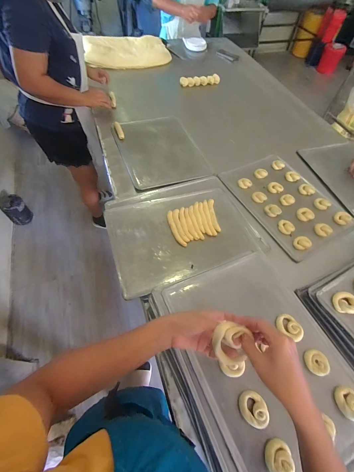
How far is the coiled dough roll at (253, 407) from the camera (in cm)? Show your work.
Endpoints: (245, 390), (262, 429)
True size ≈ 8.7 cm
Apparent size = sqrt((262 - 245)^2 + (429 - 390)^2) = 43 px
Focal length ≈ 230 px
Distance from the camera = focal length * true size / apparent size = 230 * 8.7 / 43 = 46.5 cm
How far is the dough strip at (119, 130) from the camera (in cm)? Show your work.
Endpoints: (115, 121), (123, 140)
True size ≈ 9.2 cm
Apparent size = sqrt((123 - 115)^2 + (140 - 121)^2) = 21 px
Distance from the camera = focal length * true size / apparent size = 230 * 9.2 / 21 = 100.8 cm
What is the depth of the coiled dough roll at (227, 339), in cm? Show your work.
Endpoints: (229, 321), (229, 366)
True size ≈ 7.8 cm
Apparent size = 366 - 321 = 45 px
Distance from the camera = focal length * true size / apparent size = 230 * 7.8 / 45 = 39.9 cm
